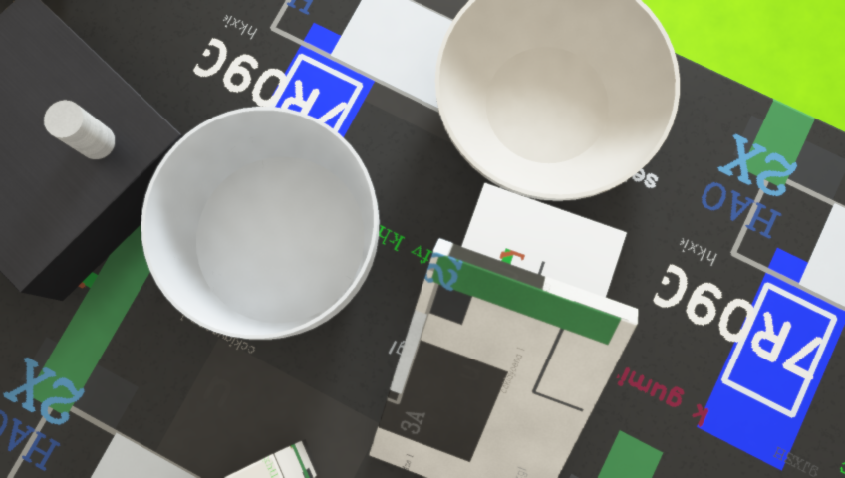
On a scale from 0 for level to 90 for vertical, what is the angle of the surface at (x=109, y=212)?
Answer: 89 degrees.
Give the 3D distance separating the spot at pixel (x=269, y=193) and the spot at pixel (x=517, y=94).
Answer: 5 in.
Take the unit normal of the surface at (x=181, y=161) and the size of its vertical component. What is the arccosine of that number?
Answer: 87 degrees.
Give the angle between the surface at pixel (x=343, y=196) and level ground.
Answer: 0 degrees.
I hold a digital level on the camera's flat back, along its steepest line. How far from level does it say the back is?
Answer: 10 degrees.
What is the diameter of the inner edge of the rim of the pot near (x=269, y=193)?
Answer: 4 in.
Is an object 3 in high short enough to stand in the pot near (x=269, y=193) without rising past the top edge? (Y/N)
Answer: N.
